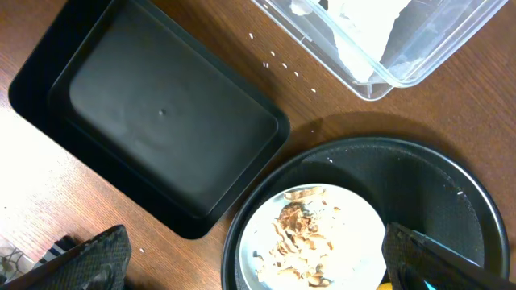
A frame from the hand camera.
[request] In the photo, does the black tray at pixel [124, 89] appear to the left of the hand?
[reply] Yes
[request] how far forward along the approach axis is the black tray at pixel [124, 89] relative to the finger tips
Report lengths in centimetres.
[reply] Approx. 24.9 centimetres
